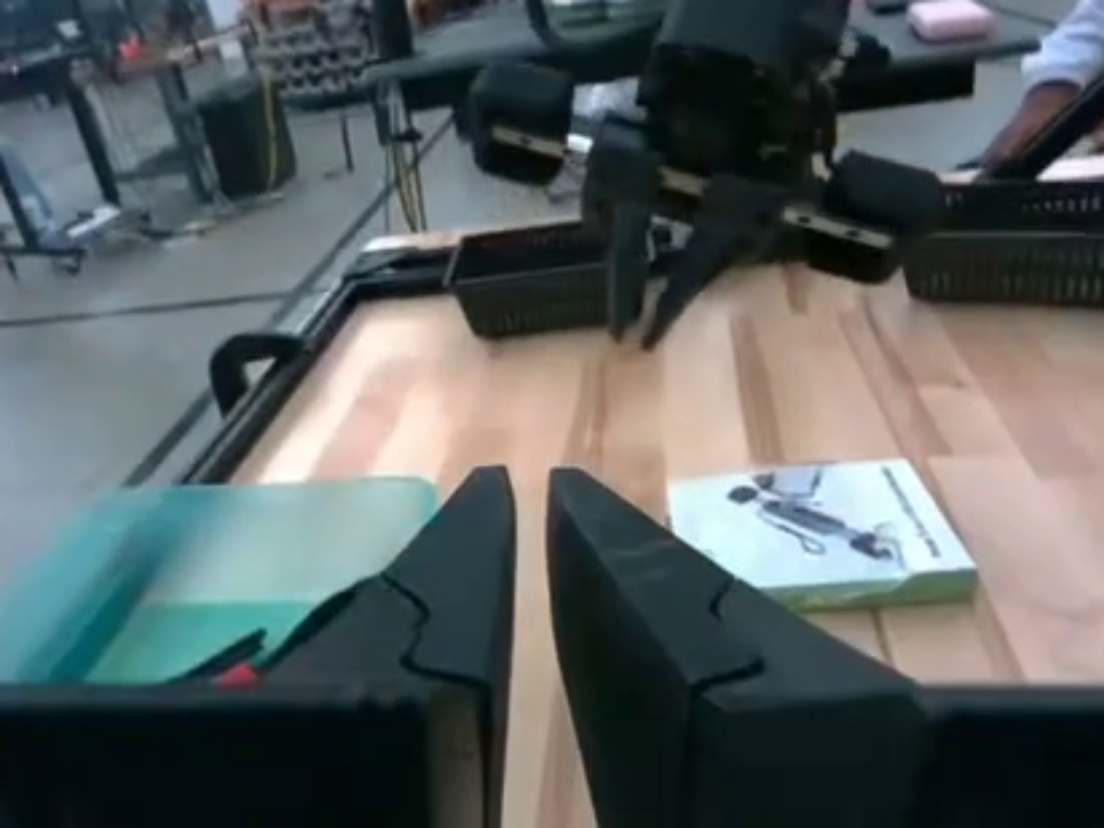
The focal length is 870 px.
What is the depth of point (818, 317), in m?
0.59
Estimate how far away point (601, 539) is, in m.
0.08
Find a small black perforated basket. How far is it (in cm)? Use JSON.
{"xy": [1051, 242], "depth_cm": 52.5}
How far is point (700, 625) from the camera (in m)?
0.07
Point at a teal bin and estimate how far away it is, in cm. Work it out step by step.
Location: (194, 564)
Endpoints: (183, 490), (195, 664)
Apparent size = sqrt((195 - 183)^2 + (664 - 490)^2) = 174 px
True size ≈ 8.1 cm
Distance = focal length * true size / apparent size = 870 * 8.1 / 174 = 40.5 cm
